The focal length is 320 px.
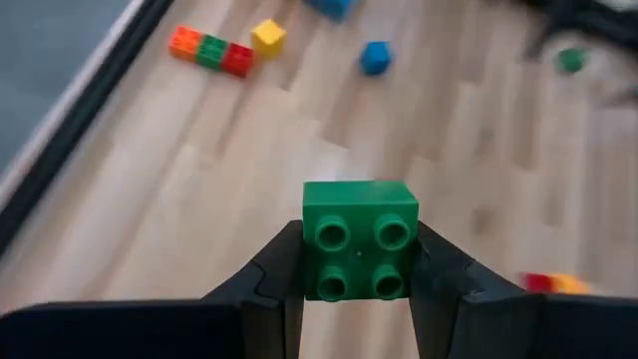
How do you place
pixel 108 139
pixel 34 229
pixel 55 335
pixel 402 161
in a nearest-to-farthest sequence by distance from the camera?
pixel 55 335 < pixel 34 229 < pixel 108 139 < pixel 402 161

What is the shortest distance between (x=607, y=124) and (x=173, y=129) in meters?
0.641

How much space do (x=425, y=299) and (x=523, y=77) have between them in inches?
21.68

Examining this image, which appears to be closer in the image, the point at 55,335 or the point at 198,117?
the point at 55,335

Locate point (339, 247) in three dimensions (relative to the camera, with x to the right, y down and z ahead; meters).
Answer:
(0.005, 0.018, 0.089)

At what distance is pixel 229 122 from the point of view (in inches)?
15.20

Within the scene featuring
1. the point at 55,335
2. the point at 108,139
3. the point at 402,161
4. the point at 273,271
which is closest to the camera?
the point at 55,335

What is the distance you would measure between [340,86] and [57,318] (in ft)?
1.394

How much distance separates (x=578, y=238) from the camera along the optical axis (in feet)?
1.436

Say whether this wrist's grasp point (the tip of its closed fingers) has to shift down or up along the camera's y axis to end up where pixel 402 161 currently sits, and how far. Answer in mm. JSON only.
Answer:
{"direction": "up", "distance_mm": 46}

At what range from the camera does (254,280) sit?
0.066 metres

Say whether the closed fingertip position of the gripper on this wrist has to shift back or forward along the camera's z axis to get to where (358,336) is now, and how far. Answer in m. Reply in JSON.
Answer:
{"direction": "forward", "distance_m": 0.237}

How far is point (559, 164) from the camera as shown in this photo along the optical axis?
0.468m

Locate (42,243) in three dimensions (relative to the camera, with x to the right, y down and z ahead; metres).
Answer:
(-0.272, 0.060, 0.312)

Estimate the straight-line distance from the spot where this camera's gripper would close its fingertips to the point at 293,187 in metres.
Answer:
0.274

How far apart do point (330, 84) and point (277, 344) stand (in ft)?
1.310

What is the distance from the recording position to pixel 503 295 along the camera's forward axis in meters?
0.060

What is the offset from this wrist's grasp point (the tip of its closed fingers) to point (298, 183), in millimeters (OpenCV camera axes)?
(-37, -17, 272)

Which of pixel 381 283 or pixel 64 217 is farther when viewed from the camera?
pixel 64 217

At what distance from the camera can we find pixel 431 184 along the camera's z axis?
417 mm

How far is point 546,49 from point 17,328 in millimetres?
682

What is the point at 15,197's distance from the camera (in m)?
0.308

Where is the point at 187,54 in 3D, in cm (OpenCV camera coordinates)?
(-16.0, -15.4, 38.6)

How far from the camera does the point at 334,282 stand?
94 mm

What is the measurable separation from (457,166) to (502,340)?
41.5 centimetres

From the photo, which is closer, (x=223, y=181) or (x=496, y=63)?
(x=223, y=181)

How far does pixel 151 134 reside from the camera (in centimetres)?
36.3
